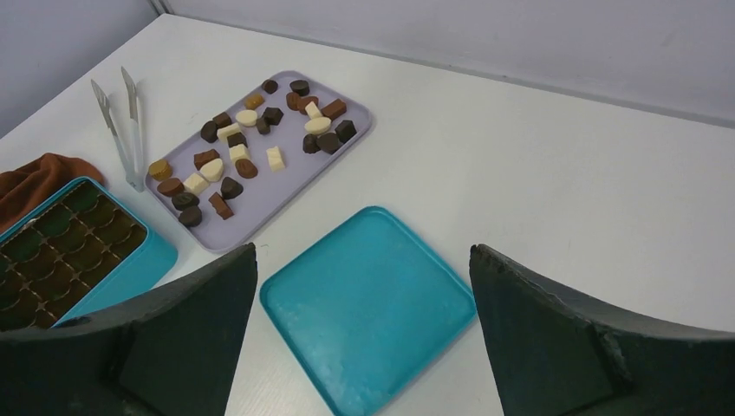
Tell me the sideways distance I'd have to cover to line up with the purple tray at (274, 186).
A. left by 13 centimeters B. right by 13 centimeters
A.
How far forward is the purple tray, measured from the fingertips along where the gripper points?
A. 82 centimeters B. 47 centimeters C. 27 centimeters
C.
